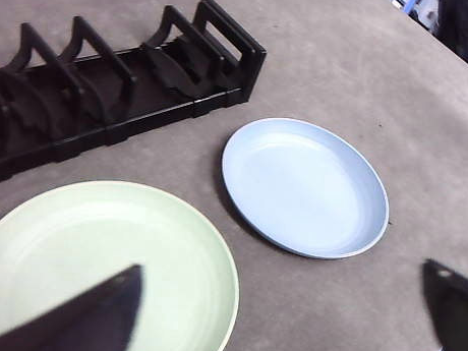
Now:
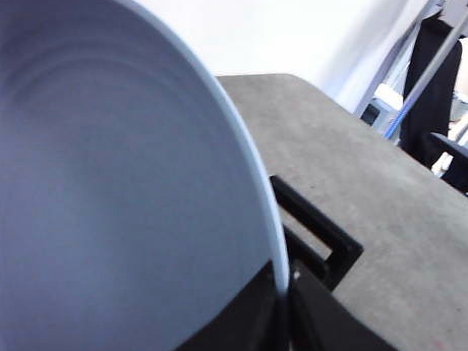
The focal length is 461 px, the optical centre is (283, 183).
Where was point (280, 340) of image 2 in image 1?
on the gripper
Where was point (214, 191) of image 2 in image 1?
out of view
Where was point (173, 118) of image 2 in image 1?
out of view
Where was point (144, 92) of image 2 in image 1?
out of view
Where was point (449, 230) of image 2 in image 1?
[410, 73]
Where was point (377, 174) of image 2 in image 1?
[353, 23]
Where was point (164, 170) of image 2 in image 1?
out of view
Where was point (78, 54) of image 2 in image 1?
out of view
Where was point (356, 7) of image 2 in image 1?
out of view
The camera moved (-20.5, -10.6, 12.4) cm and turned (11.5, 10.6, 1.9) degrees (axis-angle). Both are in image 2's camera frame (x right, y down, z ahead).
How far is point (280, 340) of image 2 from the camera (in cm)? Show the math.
Same point in image 1: it moves with the camera, so can't triangulate
Depth: about 11.4 cm
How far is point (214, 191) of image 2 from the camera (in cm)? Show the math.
Same point in image 1: out of view, so can't triangulate
Depth: about 15.2 cm
